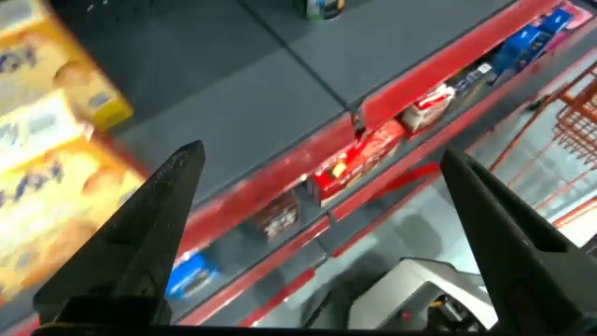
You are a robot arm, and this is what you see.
Depth reading at the surface at <444, 110>?
Answer: 74.5 centimeters
Now find how far the surface at <320, 276> is from the surface at <320, 256>.
Answer: 15.8 centimeters
Is it the case that the surface at <181, 35> lies farther from the camera than the surface at <320, 256>? (yes/no)
Answer: no
